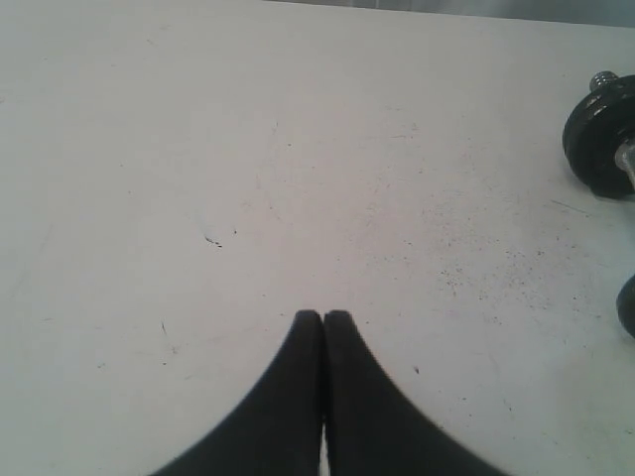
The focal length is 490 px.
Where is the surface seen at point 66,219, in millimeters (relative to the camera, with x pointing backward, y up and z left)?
(-313, -3, 159)

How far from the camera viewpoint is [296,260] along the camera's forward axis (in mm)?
299

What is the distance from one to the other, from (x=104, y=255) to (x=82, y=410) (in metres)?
0.10

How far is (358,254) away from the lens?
306 mm

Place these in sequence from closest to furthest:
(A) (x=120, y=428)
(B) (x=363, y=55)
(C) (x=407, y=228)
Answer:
1. (A) (x=120, y=428)
2. (C) (x=407, y=228)
3. (B) (x=363, y=55)

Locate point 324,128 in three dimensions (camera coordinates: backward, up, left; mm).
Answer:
(-414, 74, -7)

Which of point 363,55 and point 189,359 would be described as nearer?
point 189,359

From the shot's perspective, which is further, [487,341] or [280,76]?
[280,76]

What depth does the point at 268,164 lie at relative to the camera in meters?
0.37

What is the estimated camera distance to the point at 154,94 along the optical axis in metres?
0.44

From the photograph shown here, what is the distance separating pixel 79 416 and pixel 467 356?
189mm

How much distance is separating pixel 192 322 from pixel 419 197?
182 mm

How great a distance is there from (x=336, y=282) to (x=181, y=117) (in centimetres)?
21.6

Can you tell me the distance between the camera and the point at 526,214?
34.7 cm

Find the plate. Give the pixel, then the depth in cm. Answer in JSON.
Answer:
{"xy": [601, 139], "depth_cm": 35.1}

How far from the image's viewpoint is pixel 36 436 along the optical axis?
212 millimetres

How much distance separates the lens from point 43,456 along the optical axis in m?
0.21

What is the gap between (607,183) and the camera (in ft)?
1.20
